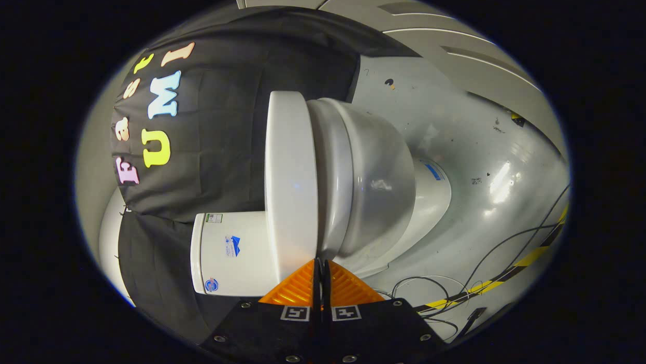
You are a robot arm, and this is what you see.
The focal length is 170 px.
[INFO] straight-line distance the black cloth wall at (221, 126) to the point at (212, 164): 282 mm
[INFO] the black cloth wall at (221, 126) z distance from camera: 816 mm
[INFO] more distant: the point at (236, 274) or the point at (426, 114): the point at (426, 114)
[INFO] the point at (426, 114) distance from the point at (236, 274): 801 mm
